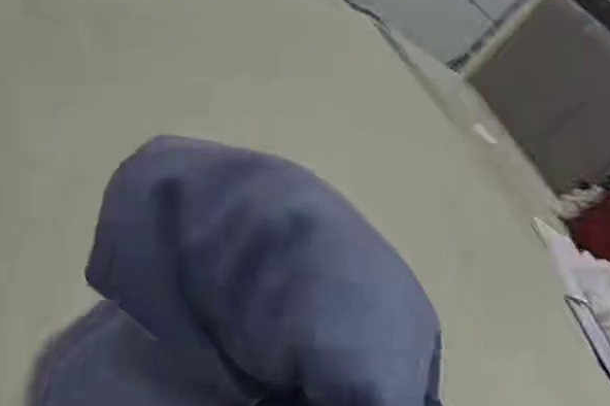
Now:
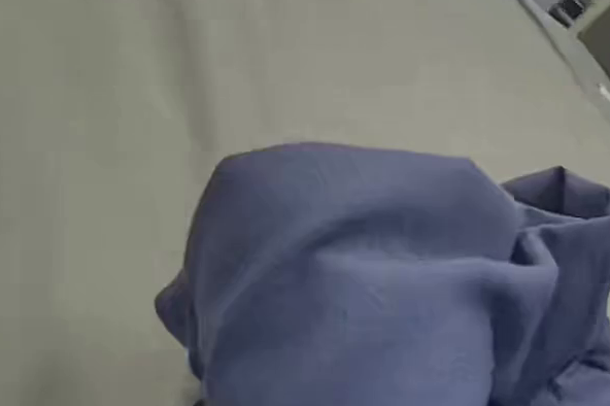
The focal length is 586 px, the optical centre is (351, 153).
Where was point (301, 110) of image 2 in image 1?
out of view
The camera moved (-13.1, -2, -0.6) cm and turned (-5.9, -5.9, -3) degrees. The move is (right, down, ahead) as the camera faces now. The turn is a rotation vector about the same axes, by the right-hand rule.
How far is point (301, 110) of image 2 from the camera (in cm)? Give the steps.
In image 1: out of view, so can't triangulate
Depth ~ 29.6 cm
